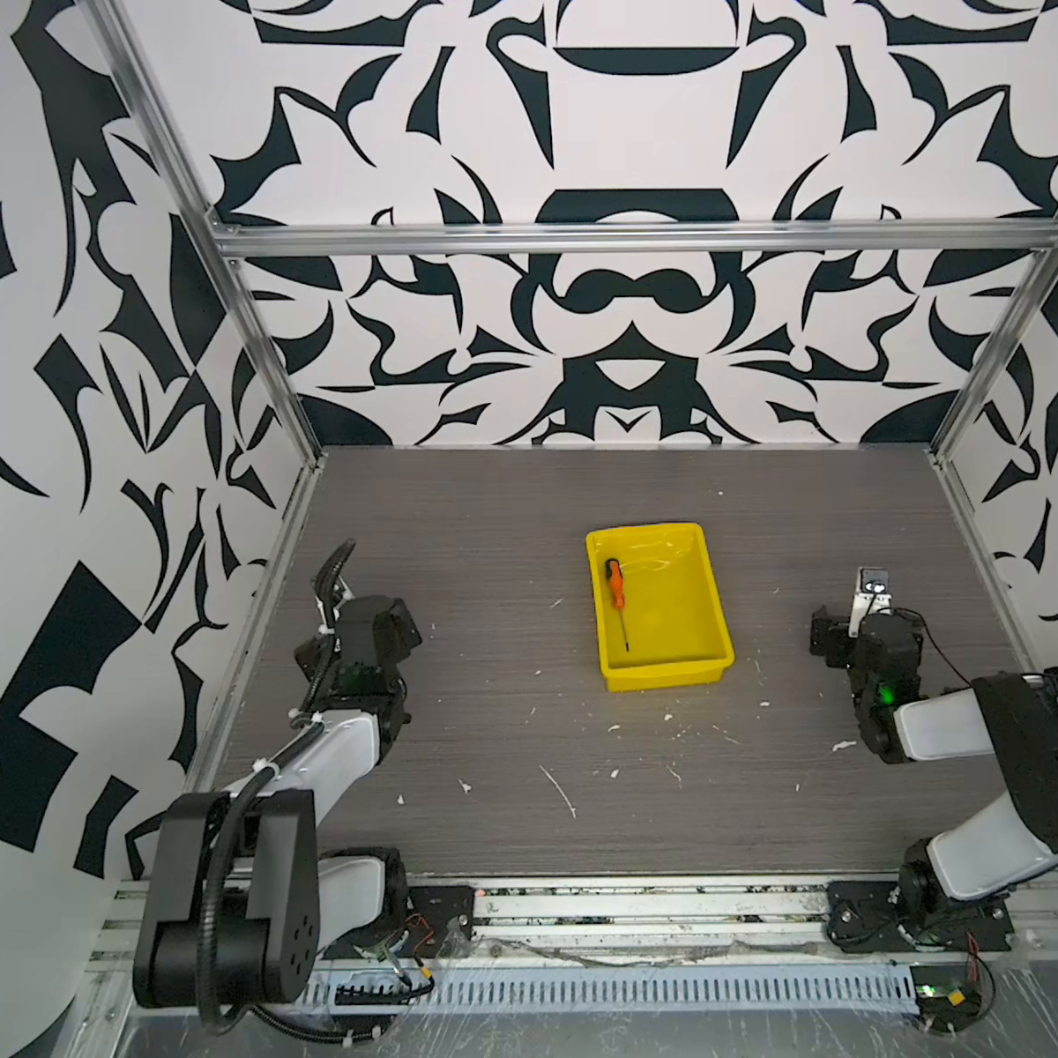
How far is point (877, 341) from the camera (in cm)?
111.7
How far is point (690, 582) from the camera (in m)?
1.04
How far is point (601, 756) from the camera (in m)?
0.88
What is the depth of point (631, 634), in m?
0.99
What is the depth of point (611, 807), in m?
0.84
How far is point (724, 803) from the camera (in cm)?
83.9
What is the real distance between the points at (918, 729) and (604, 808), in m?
0.39
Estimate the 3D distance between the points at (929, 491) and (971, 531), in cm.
9.7
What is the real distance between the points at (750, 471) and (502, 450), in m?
0.47
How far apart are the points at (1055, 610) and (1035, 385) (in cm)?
34.6
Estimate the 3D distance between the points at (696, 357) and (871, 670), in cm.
60.5
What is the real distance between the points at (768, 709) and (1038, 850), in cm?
42.6
